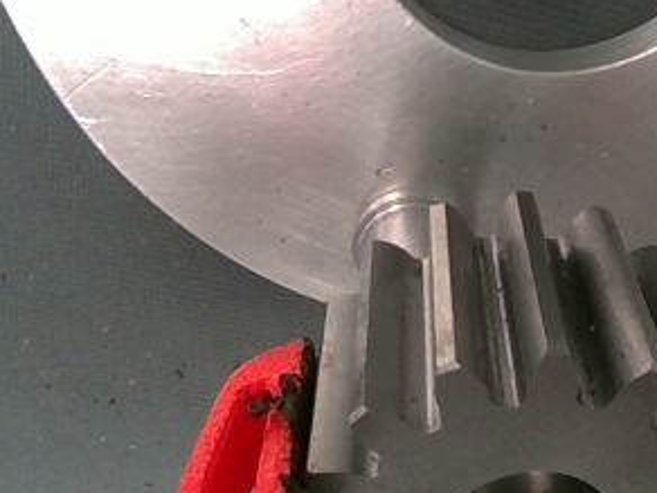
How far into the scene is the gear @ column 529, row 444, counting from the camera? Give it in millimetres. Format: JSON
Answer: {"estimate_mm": 75}
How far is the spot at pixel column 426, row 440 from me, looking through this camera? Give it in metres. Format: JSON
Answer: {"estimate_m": 0.075}
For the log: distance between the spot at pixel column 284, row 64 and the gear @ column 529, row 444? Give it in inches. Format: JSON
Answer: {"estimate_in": 2.2}
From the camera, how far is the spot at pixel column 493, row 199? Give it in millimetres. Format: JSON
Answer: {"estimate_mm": 116}
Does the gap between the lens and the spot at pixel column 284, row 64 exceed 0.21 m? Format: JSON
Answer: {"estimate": false}
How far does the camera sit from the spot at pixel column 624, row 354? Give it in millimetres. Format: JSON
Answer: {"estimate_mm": 73}
